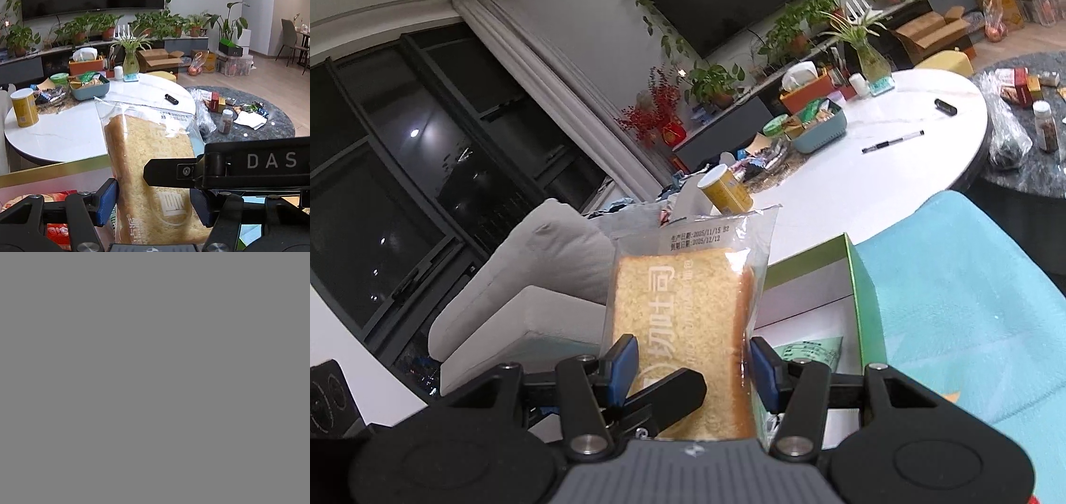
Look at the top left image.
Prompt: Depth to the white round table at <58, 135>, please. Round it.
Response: It's 64 centimetres away.

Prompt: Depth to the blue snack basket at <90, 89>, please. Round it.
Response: It's 84 centimetres away.

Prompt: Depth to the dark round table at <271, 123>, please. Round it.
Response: It's 90 centimetres away.

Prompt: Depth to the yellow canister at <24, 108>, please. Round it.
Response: It's 65 centimetres away.

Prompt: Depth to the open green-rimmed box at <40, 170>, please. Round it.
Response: It's 27 centimetres away.

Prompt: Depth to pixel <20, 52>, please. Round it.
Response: It's 175 centimetres away.

